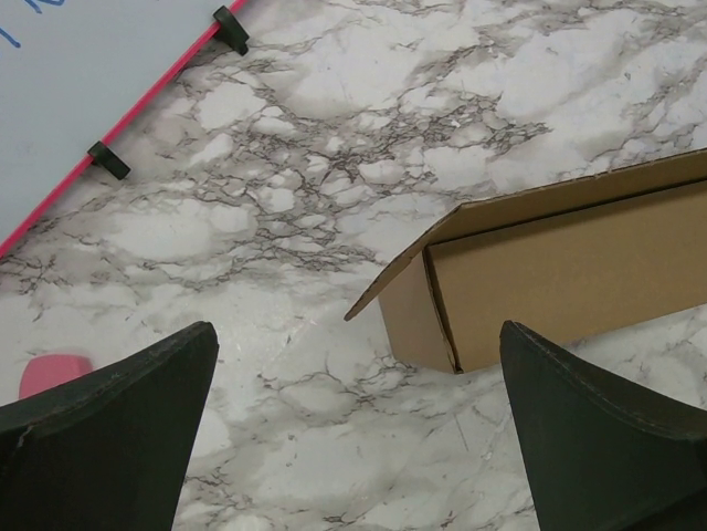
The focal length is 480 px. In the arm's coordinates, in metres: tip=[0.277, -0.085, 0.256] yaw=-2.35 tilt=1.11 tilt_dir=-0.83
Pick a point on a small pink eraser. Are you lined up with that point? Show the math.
Small pink eraser: pixel (52, 370)
Going straight down, the gripper lands at: (338, 364)
Offset right in the picture: about -0.207 m
Offset up in the picture: about -0.006 m
Picture right, in the arm's axes = (cos(yaw), sin(yaw)) = (cos(-2.35), sin(-2.35)) = (-0.703, -0.711)
Picture up, in the arm's axes = (-sin(yaw), cos(yaw)) = (0.711, -0.703)
Move = offset right * picture right + offset up * picture up = -0.207 * (-0.703, -0.711) + (-0.006) * (0.711, -0.703) = (0.141, 0.151) m
New position = tip + move = (0.277, -0.085) + (0.141, 0.151) = (0.418, 0.066) m
Length of the move = sqrt(0.141^2 + 0.151^2) = 0.207 m
Lined up (within 0.02 m)? 0.207 >= 0.02, so no
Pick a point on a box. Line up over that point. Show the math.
Box: pixel (579, 257)
Going straight down, the gripper lands at: (338, 364)
Offset right in the picture: about 0.109 m
Offset up in the picture: about 0.043 m
Picture right, in the arm's axes = (cos(yaw), sin(yaw)) = (cos(-2.35), sin(-2.35)) = (-0.703, -0.711)
Picture up, in the arm's axes = (-sin(yaw), cos(yaw)) = (0.711, -0.703)
Move = offset right * picture right + offset up * picture up = 0.109 * (-0.703, -0.711) + 0.043 * (0.711, -0.703) = (-0.046, -0.108) m
New position = tip + move = (0.277, -0.085) + (-0.046, -0.108) = (0.231, -0.193) m
Length of the move = sqrt((-0.046)^2 + (-0.108)^2) = 0.117 m
Lined up already (within 0.02 m)? 0.117 >= 0.02, so no
